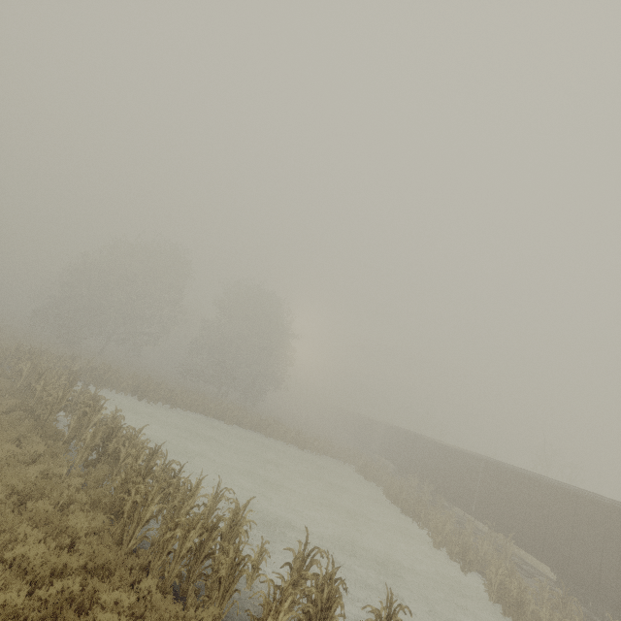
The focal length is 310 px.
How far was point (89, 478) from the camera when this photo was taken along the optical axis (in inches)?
377

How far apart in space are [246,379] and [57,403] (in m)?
29.3

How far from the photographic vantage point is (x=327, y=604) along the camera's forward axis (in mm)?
6277

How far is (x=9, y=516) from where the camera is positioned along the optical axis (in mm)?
6723

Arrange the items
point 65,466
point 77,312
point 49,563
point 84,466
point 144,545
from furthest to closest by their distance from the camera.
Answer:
point 77,312 → point 84,466 → point 65,466 → point 144,545 → point 49,563

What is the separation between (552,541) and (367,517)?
31.0ft

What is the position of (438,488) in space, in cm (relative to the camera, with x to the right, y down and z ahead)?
(1002, 1399, 2439)

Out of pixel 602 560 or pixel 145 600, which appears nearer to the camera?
pixel 145 600

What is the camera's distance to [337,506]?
19.5m

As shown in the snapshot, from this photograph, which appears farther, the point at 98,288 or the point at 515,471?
the point at 98,288

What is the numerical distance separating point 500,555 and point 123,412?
23.9 meters

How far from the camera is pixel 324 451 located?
34.6 meters

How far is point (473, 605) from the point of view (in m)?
12.7

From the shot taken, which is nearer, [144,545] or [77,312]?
[144,545]

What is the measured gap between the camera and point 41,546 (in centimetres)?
632

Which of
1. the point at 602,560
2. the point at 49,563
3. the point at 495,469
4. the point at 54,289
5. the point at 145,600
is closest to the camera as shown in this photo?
the point at 49,563

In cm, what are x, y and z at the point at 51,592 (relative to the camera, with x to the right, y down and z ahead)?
(-441, 481, 529)

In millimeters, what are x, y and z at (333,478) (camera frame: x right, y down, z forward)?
(1953, 14419, 26594)
